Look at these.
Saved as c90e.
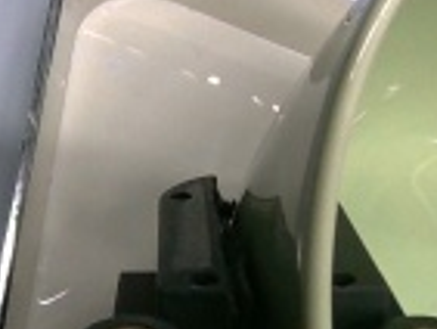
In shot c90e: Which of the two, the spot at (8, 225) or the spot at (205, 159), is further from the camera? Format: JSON {"result": "spot at (205, 159)"}
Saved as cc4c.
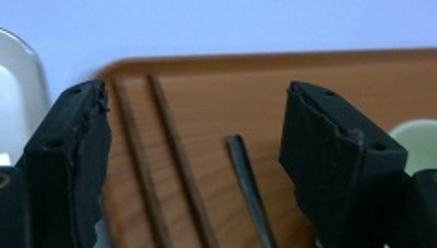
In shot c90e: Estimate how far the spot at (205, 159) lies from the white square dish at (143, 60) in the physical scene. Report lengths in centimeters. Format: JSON {"result_cm": 2.6}
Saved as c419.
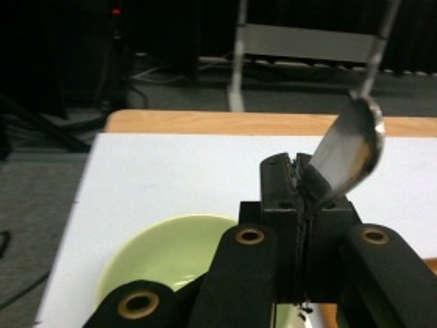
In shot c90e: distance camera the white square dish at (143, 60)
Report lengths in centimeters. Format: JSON {"result_cm": 15.1}
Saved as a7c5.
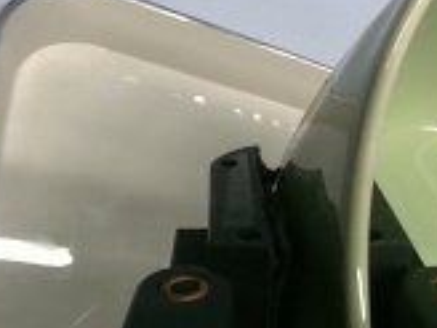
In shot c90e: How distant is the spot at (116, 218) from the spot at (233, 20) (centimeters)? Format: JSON {"result_cm": 6.6}
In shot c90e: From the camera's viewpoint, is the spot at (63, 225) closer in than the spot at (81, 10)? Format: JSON {"result": true}
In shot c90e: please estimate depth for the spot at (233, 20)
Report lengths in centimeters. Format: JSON {"result_cm": 16.9}
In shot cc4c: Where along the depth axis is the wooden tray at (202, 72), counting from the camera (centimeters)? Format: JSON {"result_cm": 23.9}
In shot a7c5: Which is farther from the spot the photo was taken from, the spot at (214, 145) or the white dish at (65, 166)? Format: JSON {"result": "spot at (214, 145)"}
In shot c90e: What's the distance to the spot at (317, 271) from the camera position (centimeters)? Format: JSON {"result_cm": 7.0}
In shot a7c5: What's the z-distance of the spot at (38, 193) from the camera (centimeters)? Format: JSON {"result_cm": 15.1}
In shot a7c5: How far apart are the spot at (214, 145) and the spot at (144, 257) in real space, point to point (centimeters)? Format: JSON {"result_cm": 4.8}
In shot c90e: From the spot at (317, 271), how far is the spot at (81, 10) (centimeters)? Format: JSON {"result_cm": 9.8}
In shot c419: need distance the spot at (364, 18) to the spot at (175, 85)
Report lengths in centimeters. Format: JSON {"result_cm": 117.6}
